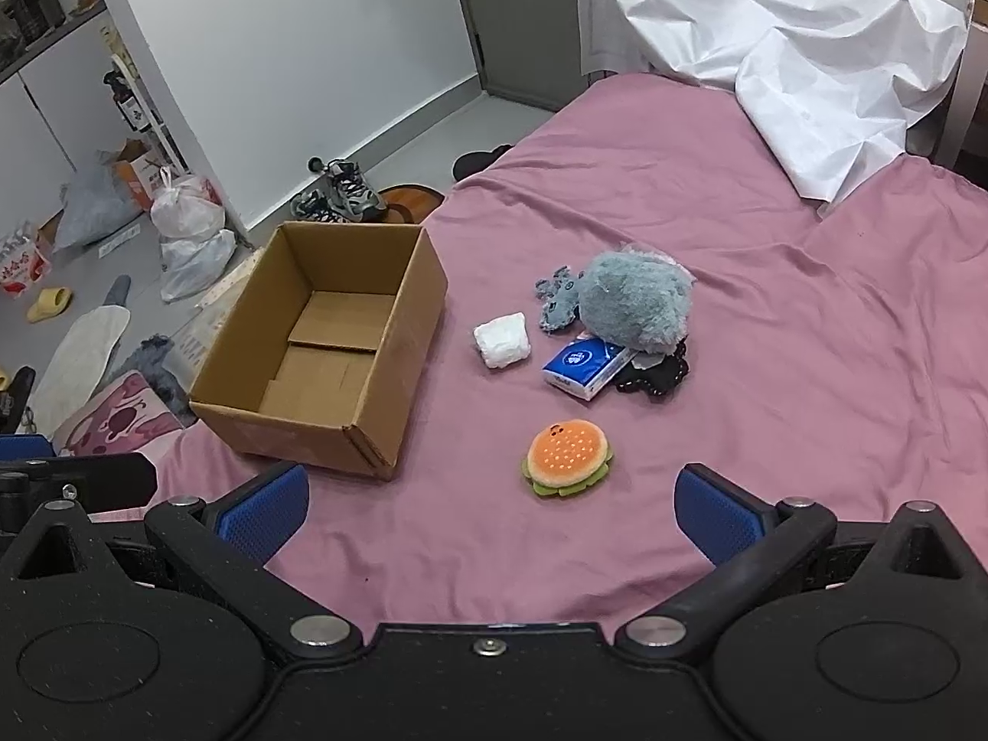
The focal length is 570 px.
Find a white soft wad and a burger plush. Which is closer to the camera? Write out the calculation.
White soft wad: at (500, 339), depth ≈ 45.4 cm
Burger plush: at (566, 456), depth ≈ 37.2 cm
Comparison: 37.2 < 45.4
Closer to the camera: burger plush
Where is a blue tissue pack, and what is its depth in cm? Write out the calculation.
Location: (585, 366)
Endpoints: (561, 390), (608, 343)
Apparent size = sqrt((608 - 561)^2 + (390 - 343)^2) = 66 px
True size ≈ 5.0 cm
Distance from the camera = focal length * true size / apparent size = 570 * 5.0 / 66 = 43.2 cm
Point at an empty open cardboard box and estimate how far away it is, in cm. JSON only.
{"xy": [329, 350], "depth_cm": 51.0}
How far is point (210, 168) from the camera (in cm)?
124.5
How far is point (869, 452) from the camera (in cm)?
32.5
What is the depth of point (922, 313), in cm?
38.3
